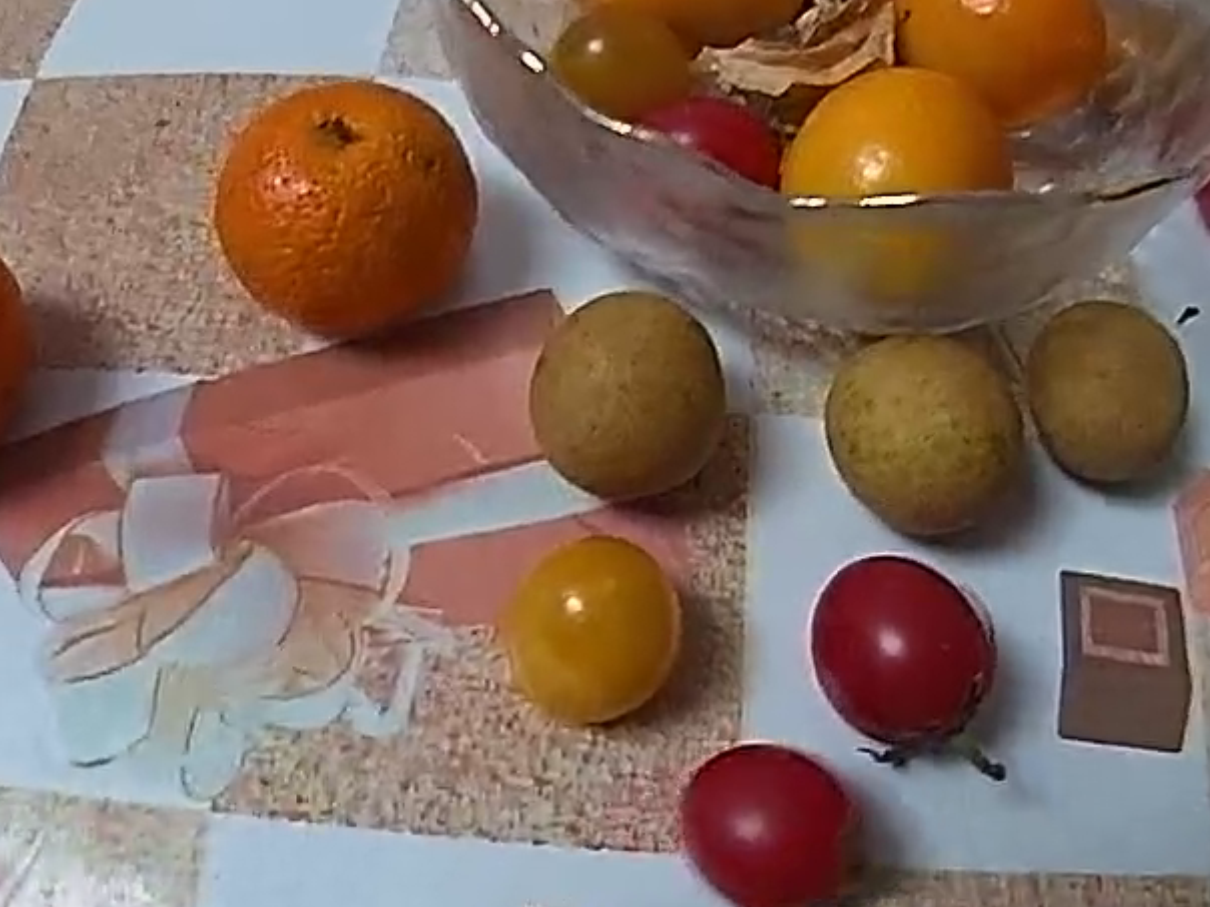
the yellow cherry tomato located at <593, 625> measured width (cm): 2.2
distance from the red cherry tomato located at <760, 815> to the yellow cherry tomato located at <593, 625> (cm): 2.9
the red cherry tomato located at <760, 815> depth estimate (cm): 13.7
